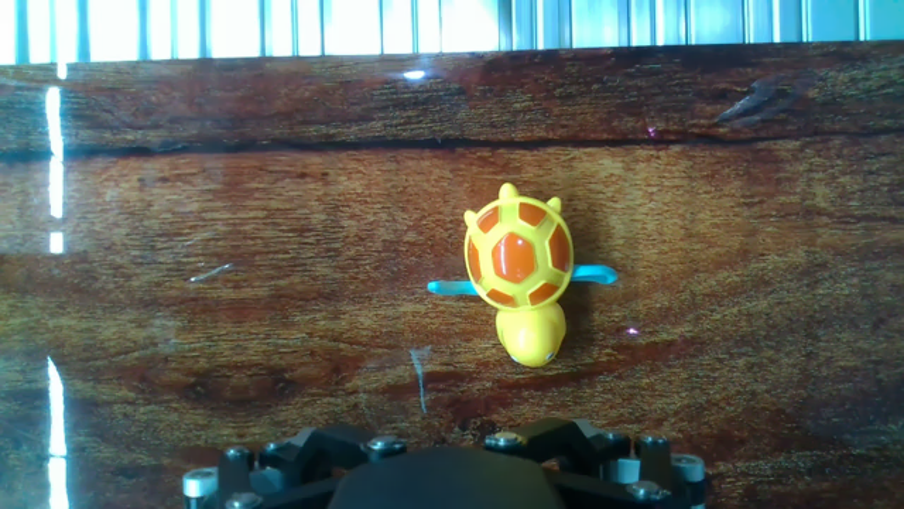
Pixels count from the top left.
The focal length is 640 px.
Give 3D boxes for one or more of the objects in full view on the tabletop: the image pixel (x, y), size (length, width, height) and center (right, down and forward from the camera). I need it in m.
yellow turtle toy: [519, 255]; [0.093, 0.088, 0.054]; [0.044, 0.011, 0.396] m

